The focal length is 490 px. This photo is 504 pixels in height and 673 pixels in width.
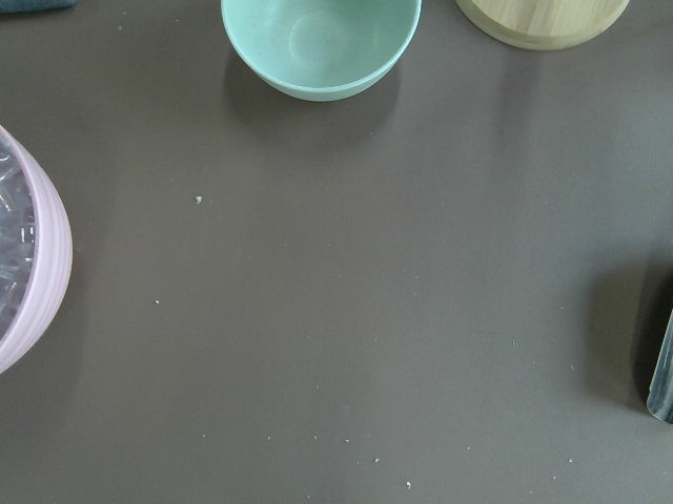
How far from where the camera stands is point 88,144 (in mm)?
377

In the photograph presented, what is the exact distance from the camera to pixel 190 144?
375mm

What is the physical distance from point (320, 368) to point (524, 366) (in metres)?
0.15

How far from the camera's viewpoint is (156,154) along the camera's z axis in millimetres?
374

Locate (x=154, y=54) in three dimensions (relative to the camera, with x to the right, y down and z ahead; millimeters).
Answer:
(-146, -156, 386)

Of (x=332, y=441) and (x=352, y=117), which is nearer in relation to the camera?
(x=332, y=441)

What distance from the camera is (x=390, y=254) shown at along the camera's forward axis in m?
0.36

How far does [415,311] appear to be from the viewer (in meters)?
0.35

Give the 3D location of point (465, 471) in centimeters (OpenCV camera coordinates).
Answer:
(8.9, 15.4, 33.8)

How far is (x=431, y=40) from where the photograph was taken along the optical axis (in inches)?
15.02

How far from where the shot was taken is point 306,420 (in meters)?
0.35

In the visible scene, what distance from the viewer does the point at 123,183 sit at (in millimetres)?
372

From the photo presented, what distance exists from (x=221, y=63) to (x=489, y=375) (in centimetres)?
31.2

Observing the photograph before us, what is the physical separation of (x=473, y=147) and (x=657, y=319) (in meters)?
0.18

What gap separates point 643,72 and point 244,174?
0.32 meters

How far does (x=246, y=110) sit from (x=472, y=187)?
18.3cm

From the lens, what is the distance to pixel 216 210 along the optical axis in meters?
0.37

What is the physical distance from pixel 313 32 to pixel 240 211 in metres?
0.15

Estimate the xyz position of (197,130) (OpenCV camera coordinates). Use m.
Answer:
(-0.109, -0.093, 0.376)
